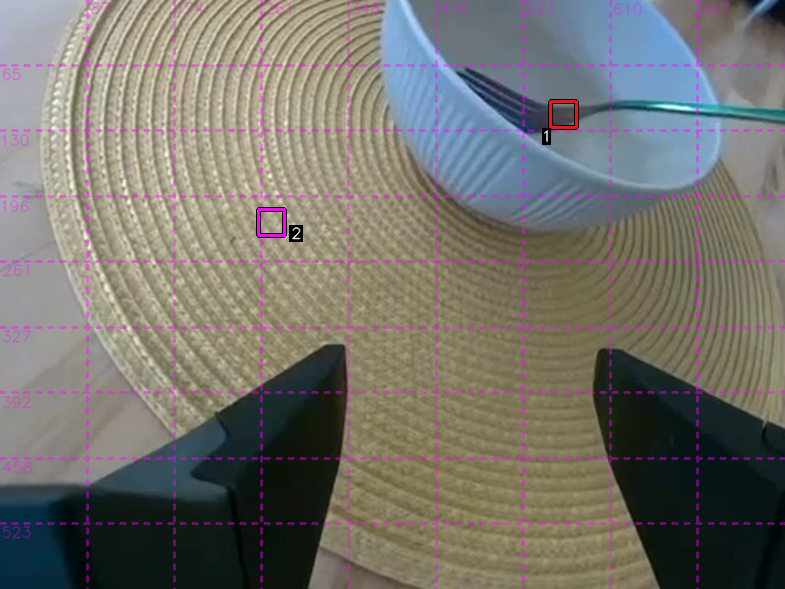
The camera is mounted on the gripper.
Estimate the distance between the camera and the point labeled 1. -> 0.283 m
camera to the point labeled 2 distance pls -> 0.211 m
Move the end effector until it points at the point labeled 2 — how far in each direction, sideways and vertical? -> left: 0.070 m, up: 0.004 m
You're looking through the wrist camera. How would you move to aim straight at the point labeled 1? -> right: 0.056 m, up: 0.037 m
